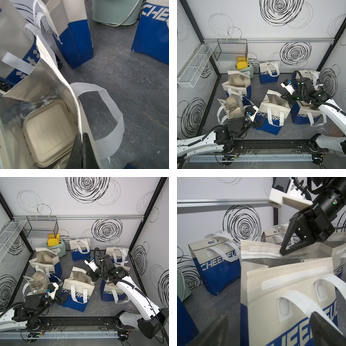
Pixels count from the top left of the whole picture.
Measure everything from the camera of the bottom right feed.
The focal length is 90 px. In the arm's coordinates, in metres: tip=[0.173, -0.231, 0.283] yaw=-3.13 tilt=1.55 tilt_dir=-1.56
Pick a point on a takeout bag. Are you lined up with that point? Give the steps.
Takeout bag: at (299, 288)
Where the gripper would land if it went straight down: (269, 341)
Gap right in the picture ≈ 0.049 m
Gap up in the picture ≈ 0.051 m
Picture right, in the arm's axes = (cos(yaw), sin(yaw)) = (cos(-3.13), sin(-3.13)) = (-1.000, -0.012)
Picture up, in the arm's axes = (-sin(yaw), cos(yaw)) = (0.012, -1.000)
Move = gap right × picture right + gap up × picture up = 0.049 × (-1.000, -0.012) + 0.051 × (0.012, -1.000) = (-0.048, -0.052) m
New position = tip + move = (0.173, -0.231) + (-0.048, -0.052) = (0.125, -0.283) m
Distance to move = √((-0.048)² + (-0.052)²) = 0.071 m
Lined up (within 0.02 m)? 0.071 ≥ 0.02, so no
